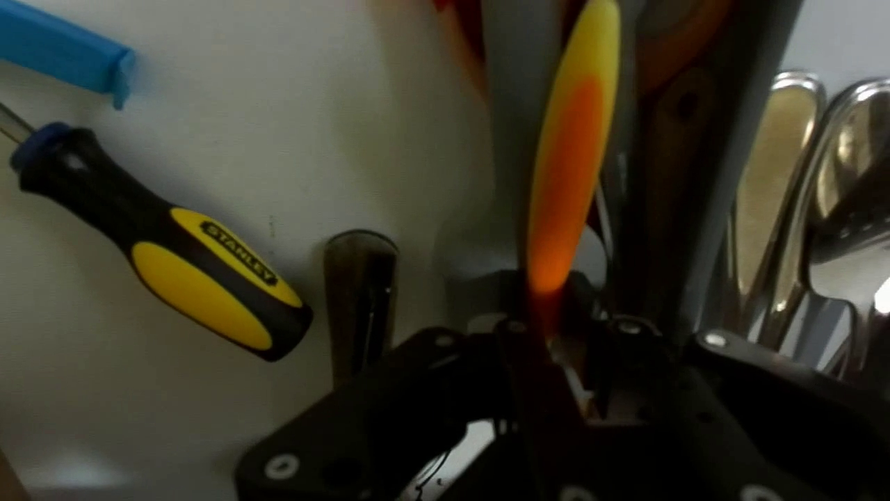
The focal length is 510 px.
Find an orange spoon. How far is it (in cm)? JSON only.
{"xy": [573, 139], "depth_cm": 11.6}
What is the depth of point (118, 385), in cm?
20.7
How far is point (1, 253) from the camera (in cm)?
17.6
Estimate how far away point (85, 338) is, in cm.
19.5
